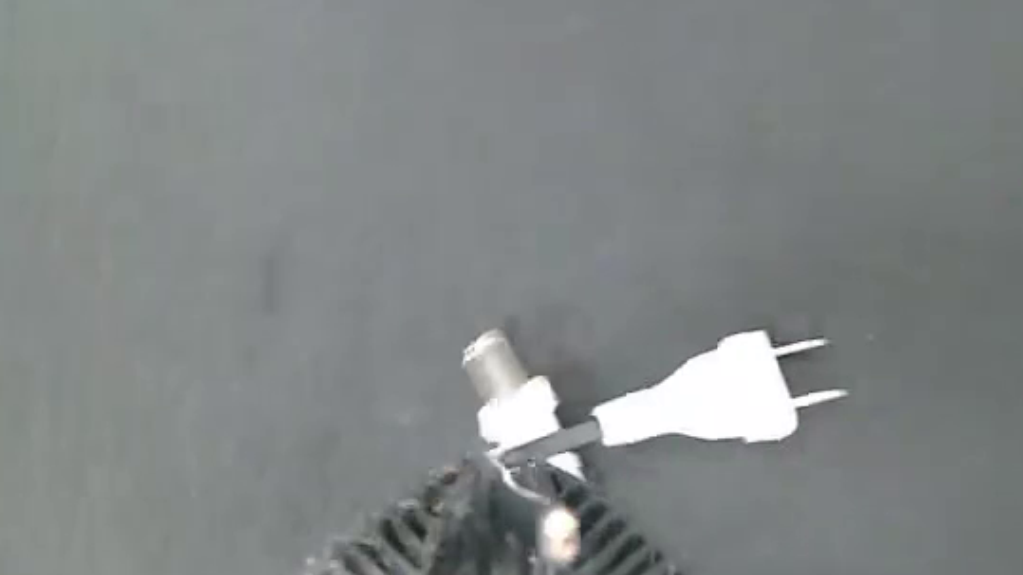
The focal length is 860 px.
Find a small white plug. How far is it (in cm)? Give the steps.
Pixel: (727, 393)
Endpoints: (713, 349), (723, 440)
Apparent size = √((723 − 713)² + (440 − 349)²) = 92 px
Actual size ≈ 2.1 cm
Distance from the camera = focal length × actual size / apparent size = 860 × 2.1 / 92 = 19.6 cm
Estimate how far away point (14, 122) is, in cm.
20.6
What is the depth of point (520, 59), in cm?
20.0
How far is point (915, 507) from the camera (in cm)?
20.4
